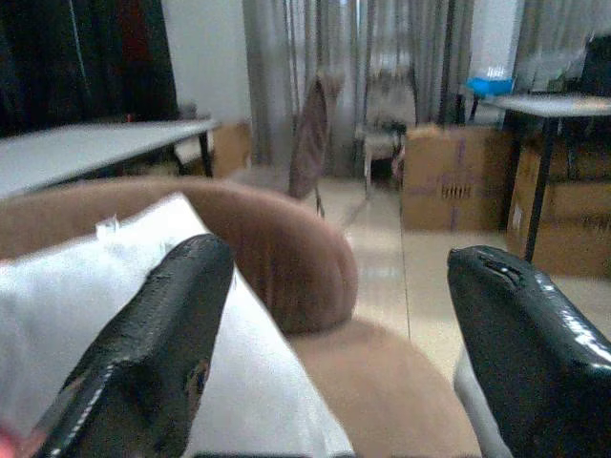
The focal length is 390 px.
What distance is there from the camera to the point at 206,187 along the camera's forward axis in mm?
766

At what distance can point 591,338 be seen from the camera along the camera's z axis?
0.062 m

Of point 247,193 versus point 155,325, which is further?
point 247,193

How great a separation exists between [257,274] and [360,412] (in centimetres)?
30.3

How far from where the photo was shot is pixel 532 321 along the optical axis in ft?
0.222

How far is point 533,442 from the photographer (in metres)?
0.069

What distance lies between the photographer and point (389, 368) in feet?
2.209

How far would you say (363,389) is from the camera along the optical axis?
0.625 metres

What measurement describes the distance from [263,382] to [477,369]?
12.25 inches

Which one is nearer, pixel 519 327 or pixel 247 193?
pixel 519 327

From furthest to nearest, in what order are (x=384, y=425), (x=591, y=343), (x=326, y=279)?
(x=326, y=279) > (x=384, y=425) > (x=591, y=343)

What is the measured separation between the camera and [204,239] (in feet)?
0.314

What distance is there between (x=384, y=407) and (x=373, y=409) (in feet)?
0.056

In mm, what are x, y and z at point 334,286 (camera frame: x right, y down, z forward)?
(52, 114, 765)

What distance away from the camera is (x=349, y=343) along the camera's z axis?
748 millimetres

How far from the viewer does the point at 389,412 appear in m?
0.582

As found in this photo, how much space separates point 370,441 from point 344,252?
344mm

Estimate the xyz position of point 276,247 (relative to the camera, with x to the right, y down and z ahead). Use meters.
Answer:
(-0.060, 0.036, 0.743)

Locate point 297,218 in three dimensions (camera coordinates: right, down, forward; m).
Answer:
(-0.021, -0.019, 0.764)

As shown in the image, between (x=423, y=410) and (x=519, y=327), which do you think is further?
(x=423, y=410)

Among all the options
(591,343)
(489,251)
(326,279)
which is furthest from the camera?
(326,279)

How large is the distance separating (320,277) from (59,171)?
659 mm

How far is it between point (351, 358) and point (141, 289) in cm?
67.6
